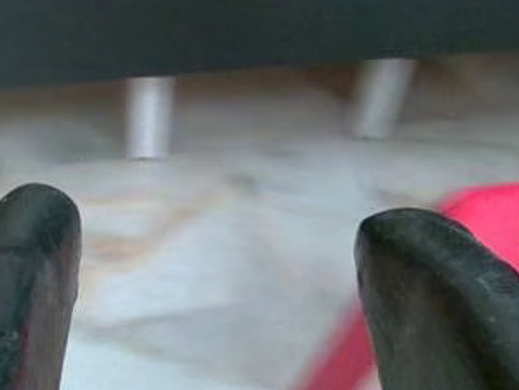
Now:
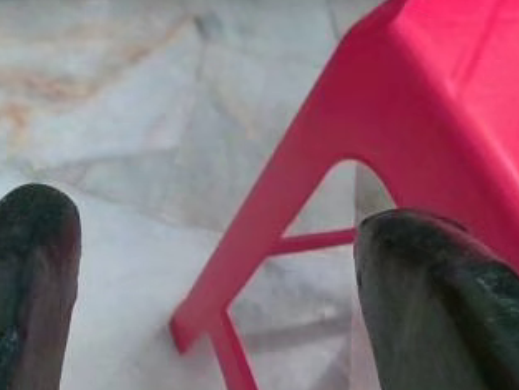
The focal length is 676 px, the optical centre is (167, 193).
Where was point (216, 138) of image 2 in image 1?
[264, 294]
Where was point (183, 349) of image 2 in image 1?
out of view
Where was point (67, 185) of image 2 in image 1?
[122, 341]
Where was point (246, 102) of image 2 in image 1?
[289, 258]
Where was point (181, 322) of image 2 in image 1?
out of view
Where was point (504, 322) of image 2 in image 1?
on the gripper
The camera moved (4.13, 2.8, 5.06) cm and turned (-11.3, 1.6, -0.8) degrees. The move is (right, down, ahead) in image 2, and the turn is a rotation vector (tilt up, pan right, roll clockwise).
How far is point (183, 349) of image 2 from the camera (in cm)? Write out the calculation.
Match in image 1: out of view, so can't triangulate
Depth ~ 68.2 cm
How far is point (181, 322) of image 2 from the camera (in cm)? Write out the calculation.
Match in image 1: out of view, so can't triangulate
Depth ~ 67.6 cm
